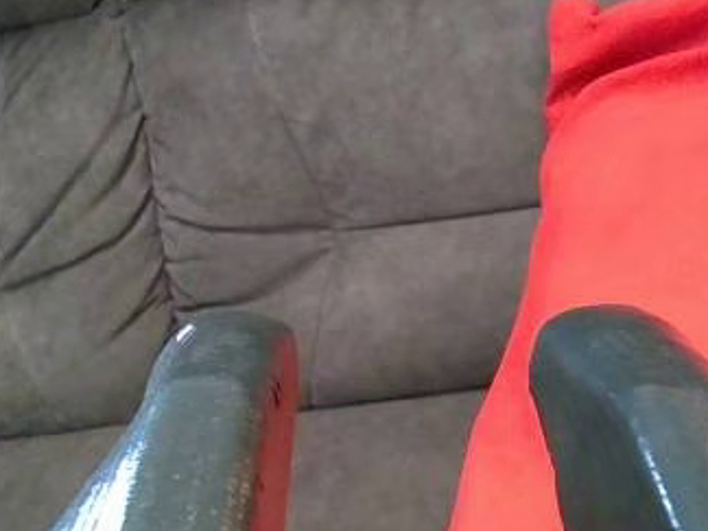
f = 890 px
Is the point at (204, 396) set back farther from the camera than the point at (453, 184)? No
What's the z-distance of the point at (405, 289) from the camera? Around 609 millimetres
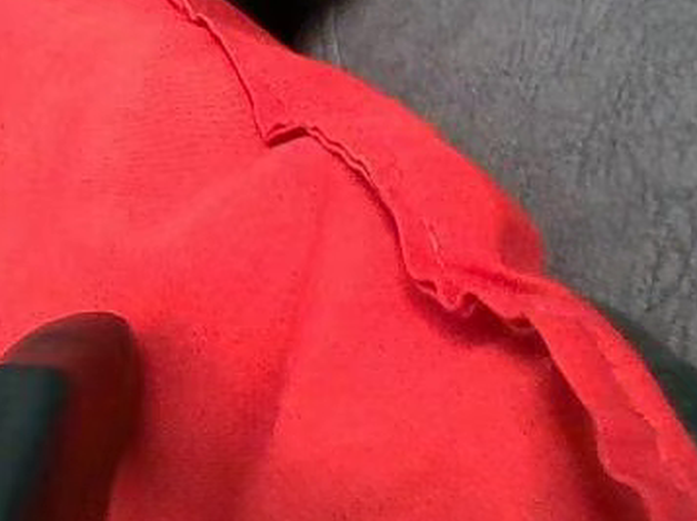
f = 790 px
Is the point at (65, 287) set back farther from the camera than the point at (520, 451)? Yes
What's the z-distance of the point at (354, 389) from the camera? Around 94 millimetres
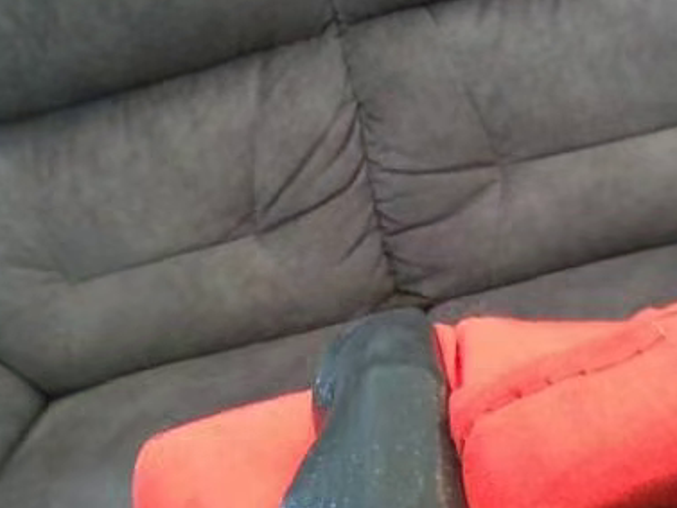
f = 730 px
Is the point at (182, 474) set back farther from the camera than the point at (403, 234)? No
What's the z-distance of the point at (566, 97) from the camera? Around 755 millimetres
